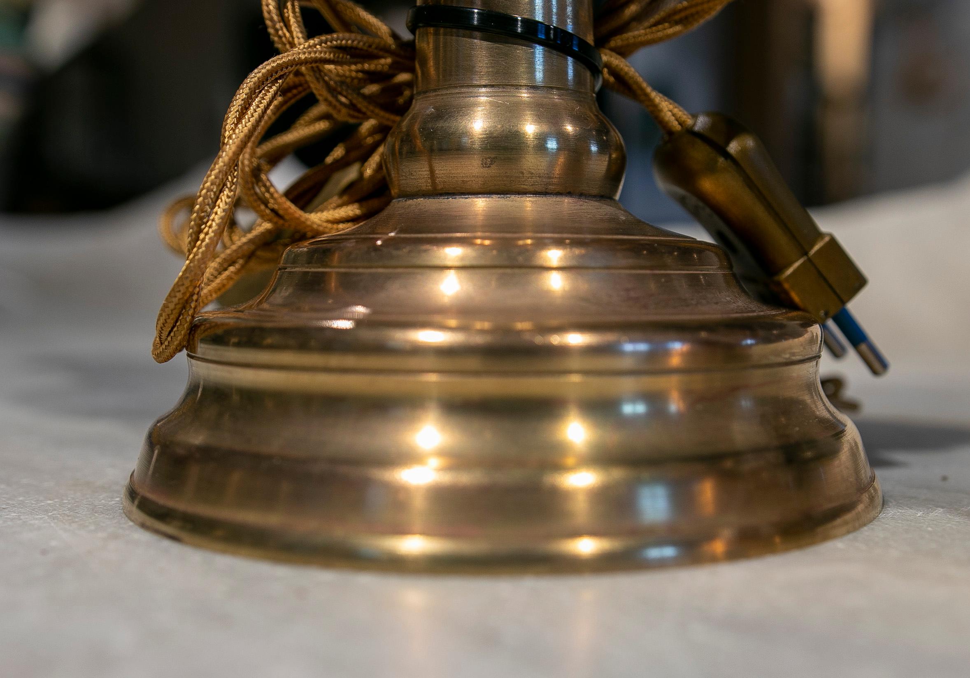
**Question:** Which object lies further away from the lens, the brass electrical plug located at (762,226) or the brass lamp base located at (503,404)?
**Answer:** That's the brass electrical plug.

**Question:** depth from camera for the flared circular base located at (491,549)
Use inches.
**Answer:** About 11.2 inches from the camera.

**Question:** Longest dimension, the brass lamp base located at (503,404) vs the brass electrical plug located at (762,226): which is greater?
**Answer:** The brass lamp base is the bigger object.

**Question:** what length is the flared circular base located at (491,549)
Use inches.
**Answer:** It's 5.7 inches long.

